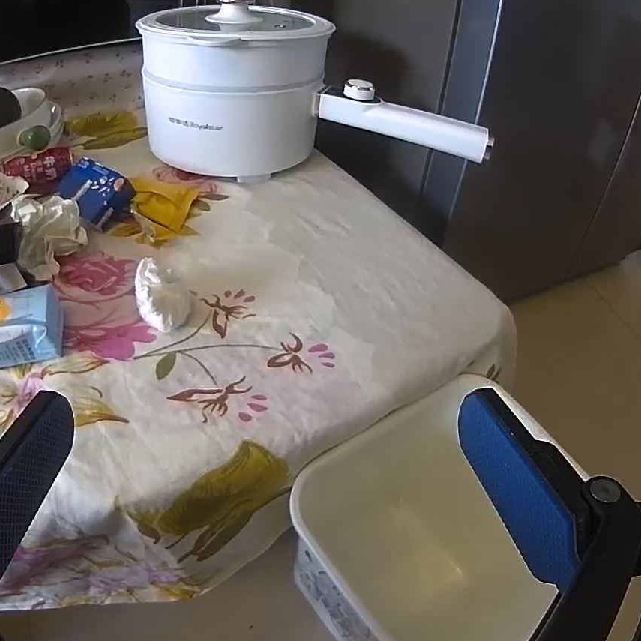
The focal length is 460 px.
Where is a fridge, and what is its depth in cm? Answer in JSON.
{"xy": [588, 35], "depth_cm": 44.9}
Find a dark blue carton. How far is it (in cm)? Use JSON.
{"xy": [97, 189], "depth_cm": 44.7}
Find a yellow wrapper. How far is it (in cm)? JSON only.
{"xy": [165, 204], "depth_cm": 46.6}
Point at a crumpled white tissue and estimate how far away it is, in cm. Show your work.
Pixel: (161, 299)
Opposite edges: (136, 269), (181, 324)
Span in the image = sqrt((181 - 136)^2 + (324 - 269)^2) = 71 px
Actual span: about 5.4 cm
Distance = focal length * actual span / span in the image = 460 * 5.4 / 71 = 35.0 cm
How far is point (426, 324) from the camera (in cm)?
36.7
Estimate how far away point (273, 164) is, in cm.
52.5
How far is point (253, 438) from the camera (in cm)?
28.0
